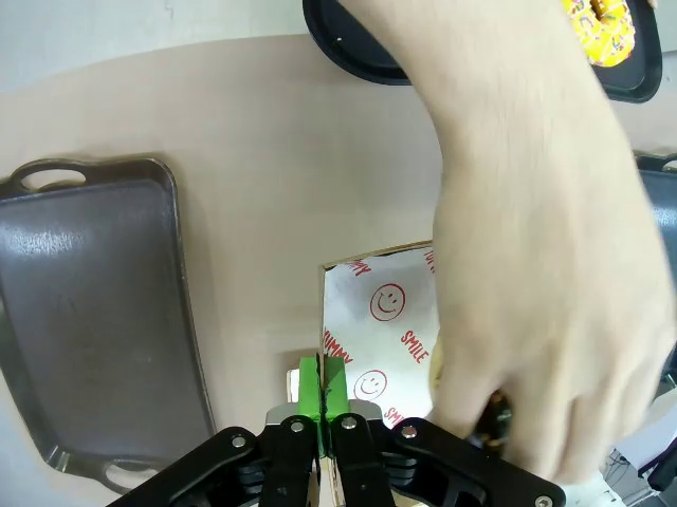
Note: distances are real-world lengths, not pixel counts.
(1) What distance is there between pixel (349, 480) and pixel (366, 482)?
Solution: 4 mm.
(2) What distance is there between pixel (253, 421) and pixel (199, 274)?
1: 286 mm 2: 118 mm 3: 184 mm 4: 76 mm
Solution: 3
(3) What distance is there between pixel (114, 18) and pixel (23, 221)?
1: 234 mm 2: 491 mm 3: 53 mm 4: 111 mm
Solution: 1
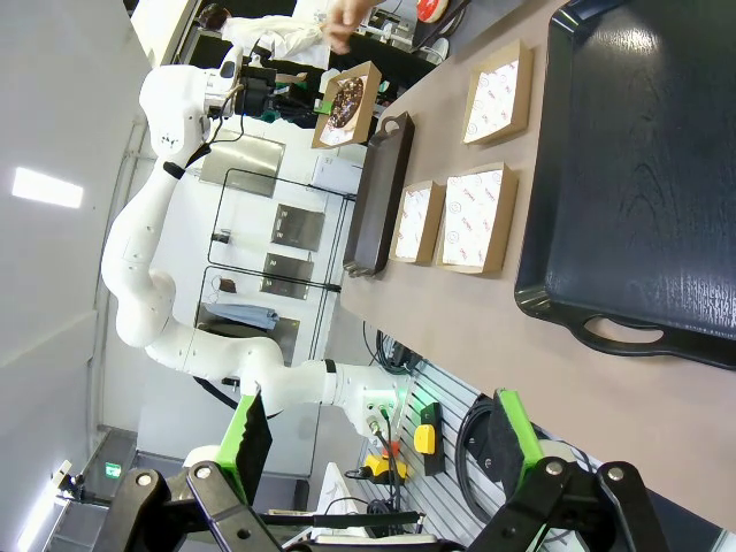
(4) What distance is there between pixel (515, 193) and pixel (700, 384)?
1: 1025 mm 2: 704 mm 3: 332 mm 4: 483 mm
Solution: 3
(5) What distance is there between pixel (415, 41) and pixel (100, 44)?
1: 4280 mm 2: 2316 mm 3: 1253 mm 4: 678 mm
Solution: 2
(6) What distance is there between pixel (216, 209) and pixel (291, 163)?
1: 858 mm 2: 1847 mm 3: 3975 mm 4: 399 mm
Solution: 1
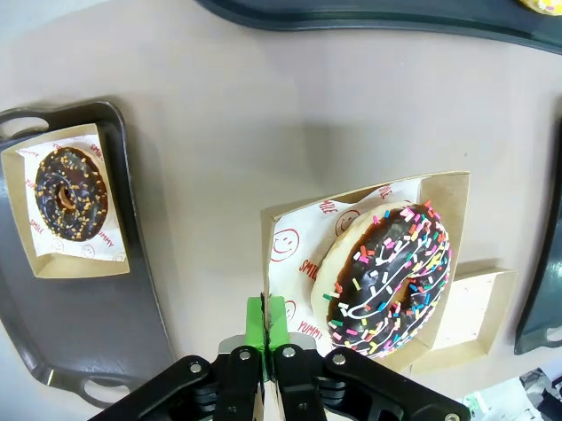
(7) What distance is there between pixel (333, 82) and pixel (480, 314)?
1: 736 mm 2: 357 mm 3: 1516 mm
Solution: 2
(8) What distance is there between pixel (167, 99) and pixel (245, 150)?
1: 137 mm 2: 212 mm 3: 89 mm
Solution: 3
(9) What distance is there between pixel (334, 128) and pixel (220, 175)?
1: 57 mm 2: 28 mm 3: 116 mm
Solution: 3
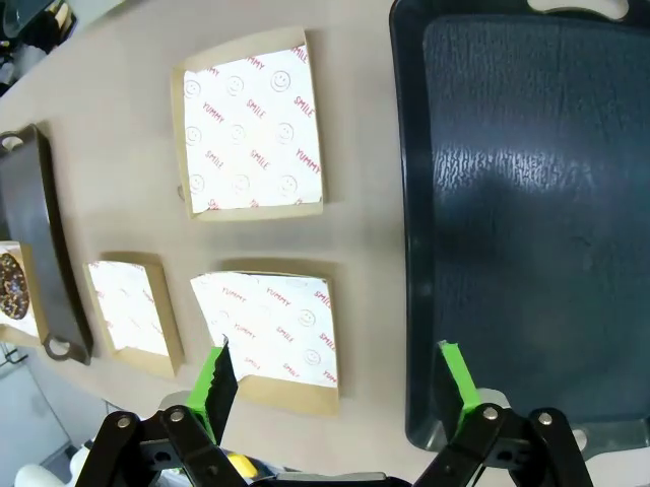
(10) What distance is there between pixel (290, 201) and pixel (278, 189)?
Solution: 15 mm.
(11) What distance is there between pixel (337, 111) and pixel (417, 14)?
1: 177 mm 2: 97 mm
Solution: 2
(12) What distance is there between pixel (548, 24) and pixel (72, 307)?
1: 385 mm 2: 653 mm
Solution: 2
